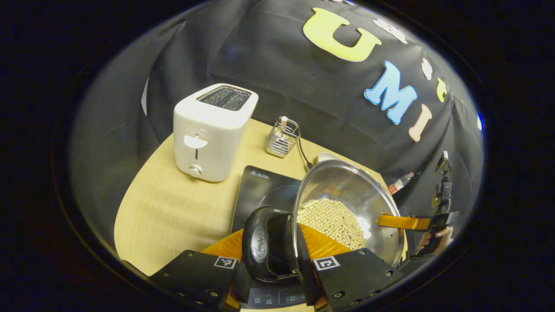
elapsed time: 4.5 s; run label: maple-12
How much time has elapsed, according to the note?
4.5 seconds

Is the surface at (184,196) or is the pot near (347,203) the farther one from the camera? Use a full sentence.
Of the surface at (184,196) and the pot near (347,203), the one farther from the camera is the pot near (347,203).

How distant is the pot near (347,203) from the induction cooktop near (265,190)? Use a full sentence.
The segment joining the induction cooktop near (265,190) and the pot near (347,203) has a length of 0.18 meters.

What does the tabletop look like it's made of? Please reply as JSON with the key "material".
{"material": "wood"}

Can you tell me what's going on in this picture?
A fisheye view from a gripper shows a light wooden table with a white appliance and a metal pan of small pale pieces, in front of dark fabric decorated with colourful letters.

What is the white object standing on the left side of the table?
It looks like a white toaster.

